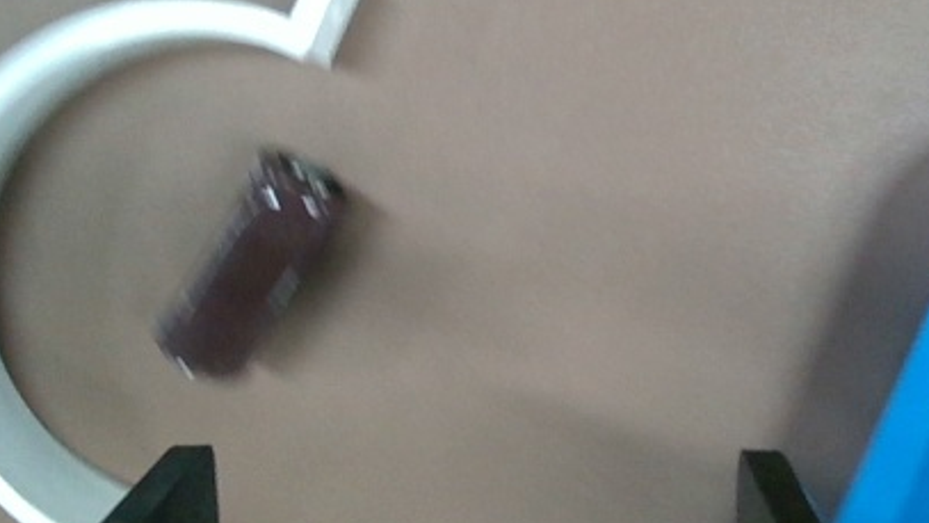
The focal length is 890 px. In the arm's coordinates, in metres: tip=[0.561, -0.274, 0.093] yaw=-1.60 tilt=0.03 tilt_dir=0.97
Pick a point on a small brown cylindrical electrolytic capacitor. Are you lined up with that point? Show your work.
Small brown cylindrical electrolytic capacitor: pixel (252, 263)
Spot straight below the gripper: (506, 345)
Error right in the picture ≈ -0.067 m
Error up in the picture ≈ 0.030 m
Picture right, in the arm's axes = (cos(yaw), sin(yaw)) = (cos(-1.60), sin(-1.60)) = (-0.029, -1.000)
Picture up, in the arm's axes = (-sin(yaw), cos(yaw)) = (1.000, -0.029)
Move = error right × picture right + error up × picture up = -0.067 × (-0.029, -1.000) + 0.030 × (1.000, -0.029) = (0.032, 0.066) m
Target = tip + move = (0.561, -0.274) + (0.032, 0.066) = (0.593, -0.208) m
Length of the move = √(0.032² + 0.066²) = 0.073 m
Lined up (within 0.02 m)? 0.073 ≥ 0.02, so no
